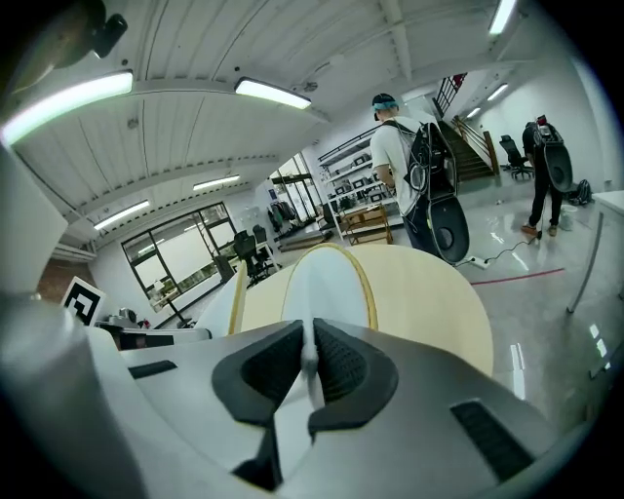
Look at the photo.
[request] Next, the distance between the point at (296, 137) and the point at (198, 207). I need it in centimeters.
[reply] 368 centimeters.
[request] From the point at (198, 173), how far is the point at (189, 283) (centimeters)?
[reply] 319 centimeters.
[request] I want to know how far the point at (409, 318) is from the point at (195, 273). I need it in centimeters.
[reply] 523 centimeters.
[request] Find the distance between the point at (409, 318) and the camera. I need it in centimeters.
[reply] 28 centimeters.
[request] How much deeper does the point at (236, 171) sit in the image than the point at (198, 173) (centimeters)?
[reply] 120 centimeters.
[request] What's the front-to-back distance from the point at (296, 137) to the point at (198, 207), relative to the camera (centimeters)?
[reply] 65 centimeters.
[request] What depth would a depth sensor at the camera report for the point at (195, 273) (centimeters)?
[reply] 389 centimeters.
